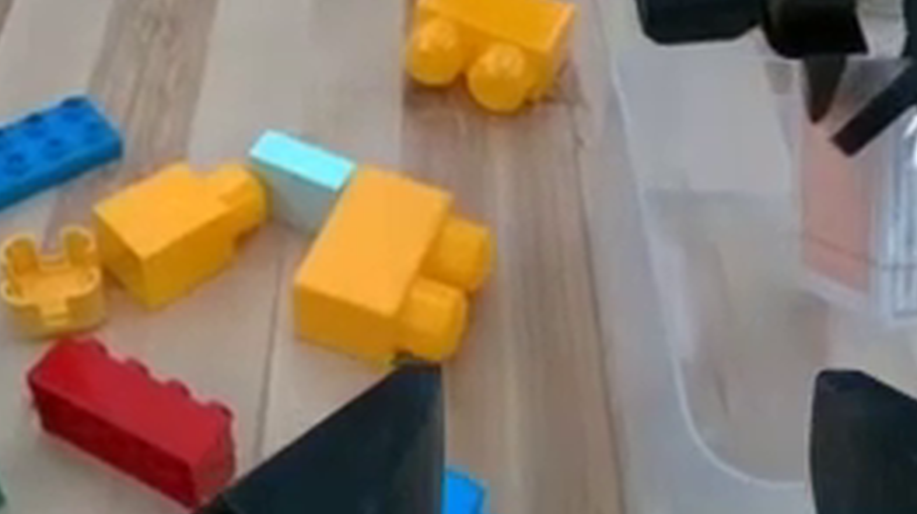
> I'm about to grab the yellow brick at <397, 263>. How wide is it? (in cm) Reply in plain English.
In reality, the yellow brick at <397, 263> is 5.8 centimetres wide.
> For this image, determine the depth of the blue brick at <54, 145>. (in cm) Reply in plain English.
Seen from the camera, the blue brick at <54, 145> lies at a depth of 44.9 centimetres.
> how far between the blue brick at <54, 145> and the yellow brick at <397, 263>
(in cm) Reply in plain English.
Taking depth into account, the blue brick at <54, 145> and the yellow brick at <397, 263> are 15.4 centimetres apart.
